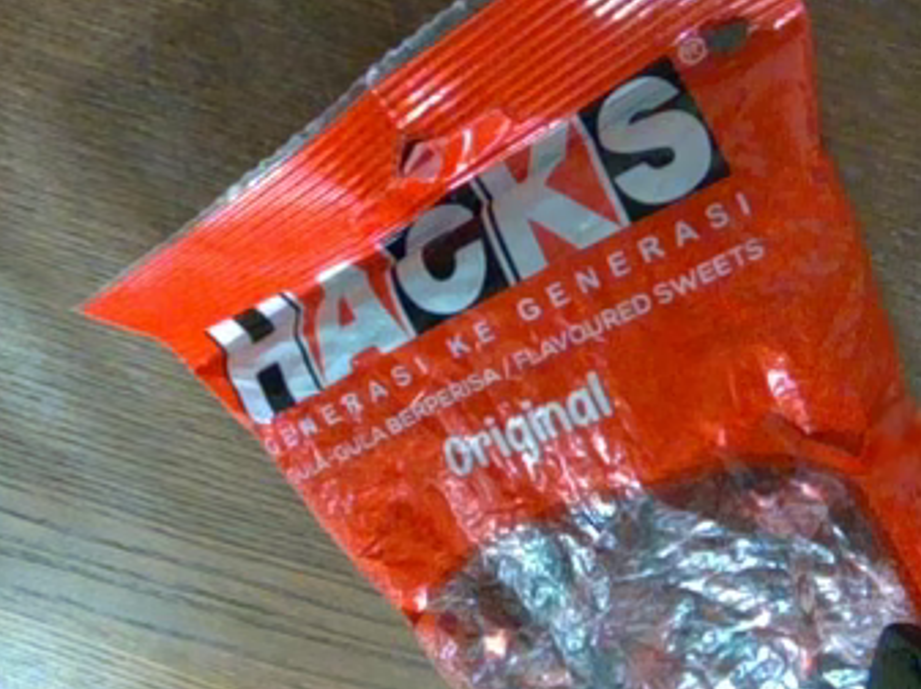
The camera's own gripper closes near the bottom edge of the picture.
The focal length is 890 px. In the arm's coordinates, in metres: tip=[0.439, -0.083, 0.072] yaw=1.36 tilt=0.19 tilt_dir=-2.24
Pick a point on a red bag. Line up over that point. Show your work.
Red bag: pixel (523, 310)
Going straight down, the gripper lands at: (485, 464)
Error right in the picture ≈ 0.005 m
Error up in the picture ≈ 0.026 m
Picture right, in the arm's axes = (cos(yaw), sin(yaw)) = (cos(1.36), sin(1.36)) = (0.209, 0.978)
Picture up, in the arm's axes = (-sin(yaw), cos(yaw)) = (-0.978, 0.209)
Move = error right × picture right + error up × picture up = 0.005 × (0.209, 0.978) + 0.026 × (-0.978, 0.209) = (-0.024, 0.010) m
Goal = tip + move = (0.439, -0.083) + (-0.024, 0.010) = (0.415, -0.073) m
Distance to move = √((-0.024)² + 0.010²) = 0.026 m
Lined up already (within 0.02 m)? 0.026 ≥ 0.02, so no
